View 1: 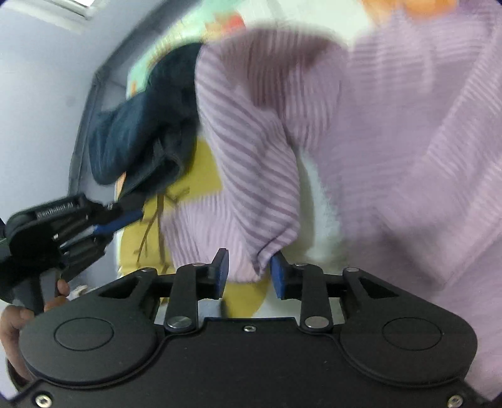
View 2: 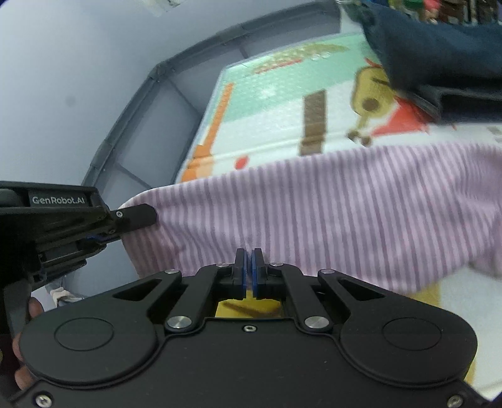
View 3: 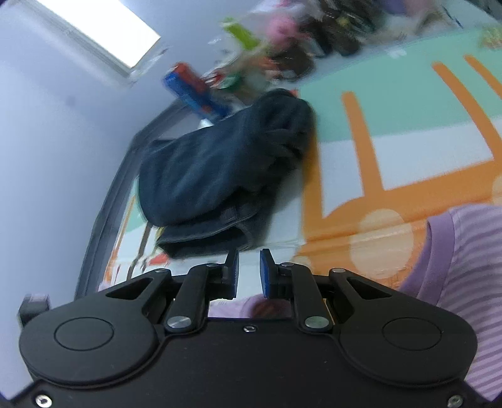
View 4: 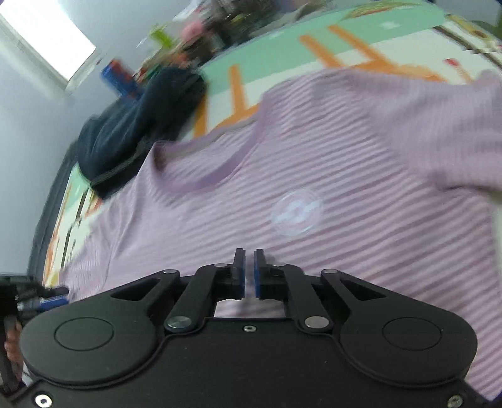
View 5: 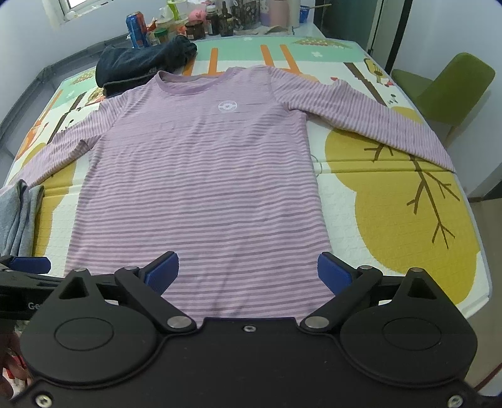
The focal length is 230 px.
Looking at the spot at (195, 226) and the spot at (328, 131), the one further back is the spot at (328, 131).
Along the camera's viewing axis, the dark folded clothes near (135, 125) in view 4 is 306 mm out.
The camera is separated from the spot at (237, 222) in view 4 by 205 mm.
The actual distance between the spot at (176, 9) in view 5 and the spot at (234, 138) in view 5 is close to 729 mm.
